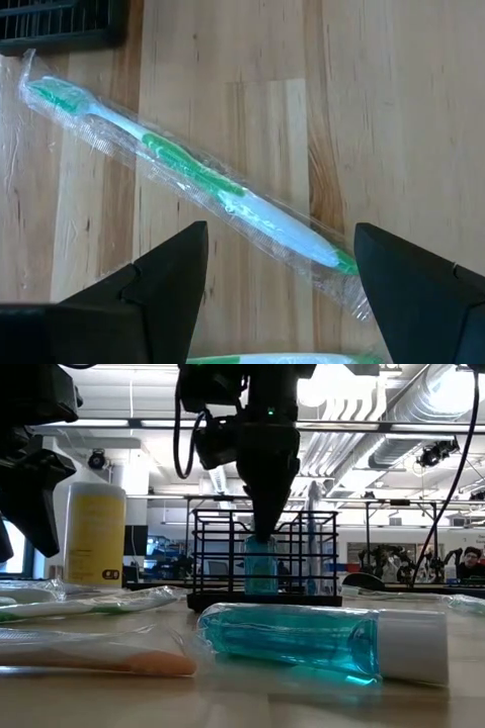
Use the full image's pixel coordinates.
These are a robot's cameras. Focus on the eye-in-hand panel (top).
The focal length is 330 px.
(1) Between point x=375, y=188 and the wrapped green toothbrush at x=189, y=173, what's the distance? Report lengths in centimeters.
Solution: 8.9 centimeters
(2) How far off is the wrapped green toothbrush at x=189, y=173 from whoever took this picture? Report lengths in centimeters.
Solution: 16.0 centimeters
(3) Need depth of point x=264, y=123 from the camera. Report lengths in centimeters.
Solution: 16.5 centimeters
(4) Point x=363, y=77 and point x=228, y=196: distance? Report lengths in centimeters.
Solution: 8.9 centimeters
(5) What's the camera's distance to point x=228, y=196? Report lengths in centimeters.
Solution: 15.4 centimeters
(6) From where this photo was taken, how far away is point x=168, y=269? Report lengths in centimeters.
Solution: 7.2 centimeters
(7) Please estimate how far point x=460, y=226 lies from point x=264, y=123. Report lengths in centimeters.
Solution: 10.2 centimeters
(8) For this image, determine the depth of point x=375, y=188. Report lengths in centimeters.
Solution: 15.2 centimeters
